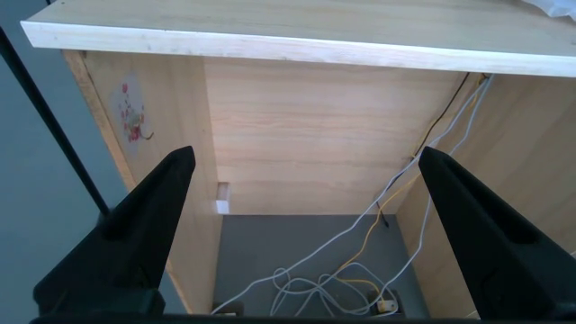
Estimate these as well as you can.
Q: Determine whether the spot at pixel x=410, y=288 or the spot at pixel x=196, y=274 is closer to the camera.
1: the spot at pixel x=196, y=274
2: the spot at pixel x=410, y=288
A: 1
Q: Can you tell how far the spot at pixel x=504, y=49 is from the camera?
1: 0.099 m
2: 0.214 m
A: 2
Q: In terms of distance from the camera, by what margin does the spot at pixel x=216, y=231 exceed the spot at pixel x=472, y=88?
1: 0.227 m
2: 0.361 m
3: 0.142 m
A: 1
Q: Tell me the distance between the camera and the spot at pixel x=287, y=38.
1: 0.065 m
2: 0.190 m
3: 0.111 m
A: 2
